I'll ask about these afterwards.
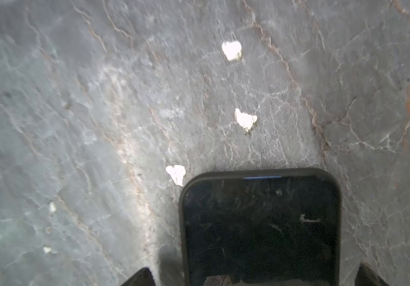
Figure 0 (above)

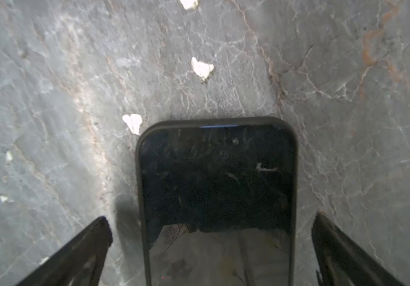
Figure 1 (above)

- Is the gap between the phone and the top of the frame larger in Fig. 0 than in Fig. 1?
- Yes
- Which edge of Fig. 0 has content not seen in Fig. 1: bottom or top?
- Top
